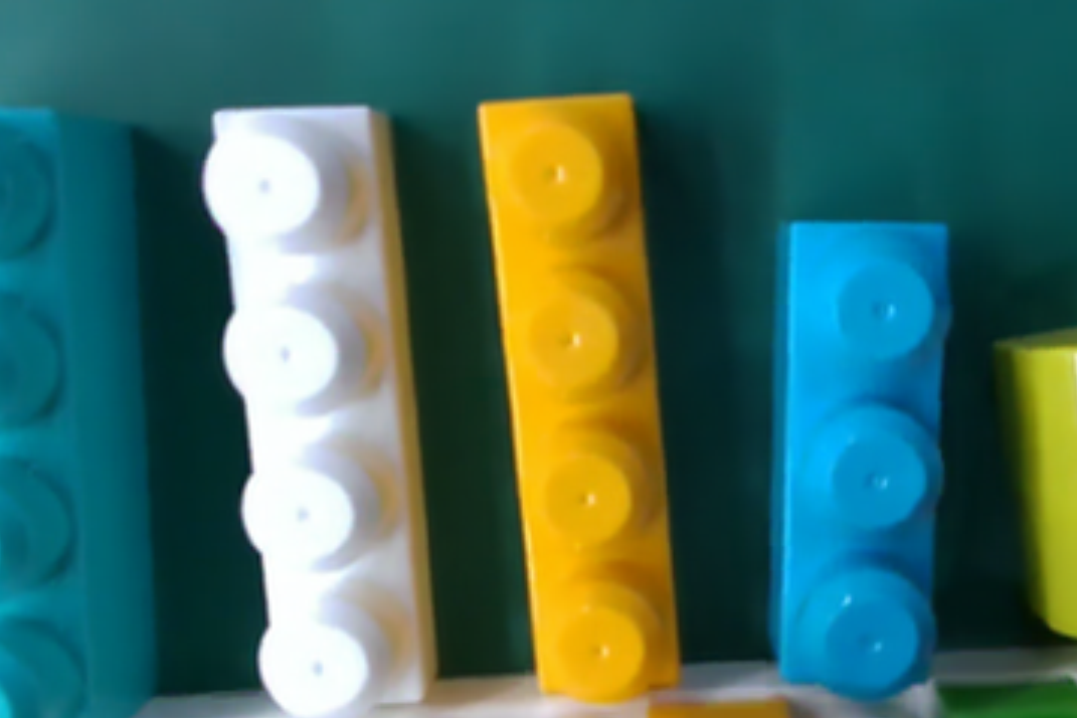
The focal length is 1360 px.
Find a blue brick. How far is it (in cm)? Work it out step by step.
Pixel: (861, 294)
Opposite edges: (849, 694), (867, 224)
Size in pixels = √((867 - 849)² + (694 - 224)²) = 470 px
Real size ≈ 9.1 cm
Distance from the camera = focal length · real size / size in pixels = 1360 · 9.1 / 470 = 26.3 cm
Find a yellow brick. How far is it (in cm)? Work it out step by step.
Pixel: (559, 143)
Opposite edges: (555, 101), (607, 702)
Size in pixels = √((607 - 555)² + (702 - 101)²) = 603 px
Real size ≈ 12.2 cm
Distance from the camera = focal length · real size / size in pixels = 1360 · 12.2 / 603 = 27.5 cm
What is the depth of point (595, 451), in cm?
27.4
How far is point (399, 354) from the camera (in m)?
0.293
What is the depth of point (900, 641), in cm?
26.2
